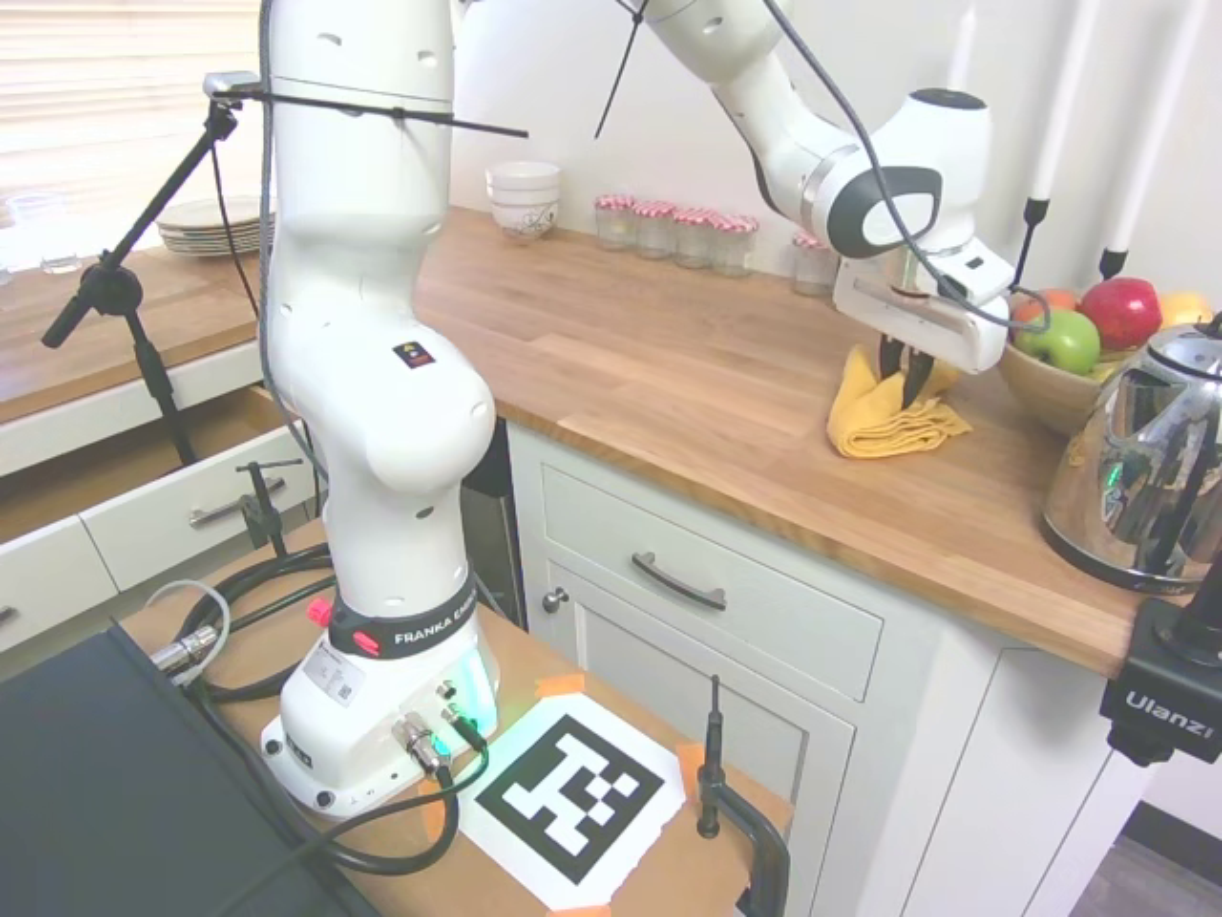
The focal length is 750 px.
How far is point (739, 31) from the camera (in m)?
0.52
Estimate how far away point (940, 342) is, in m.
0.77
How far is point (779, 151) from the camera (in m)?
0.72
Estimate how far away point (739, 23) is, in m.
0.52
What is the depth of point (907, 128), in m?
0.65
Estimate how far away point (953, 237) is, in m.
0.71
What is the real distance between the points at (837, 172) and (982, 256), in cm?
18.4
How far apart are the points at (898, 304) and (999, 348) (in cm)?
11.3
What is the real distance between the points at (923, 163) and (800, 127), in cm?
12.7
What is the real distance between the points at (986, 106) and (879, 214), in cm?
12.8
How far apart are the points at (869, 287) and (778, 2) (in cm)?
36.9
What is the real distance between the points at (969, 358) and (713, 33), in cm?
41.8
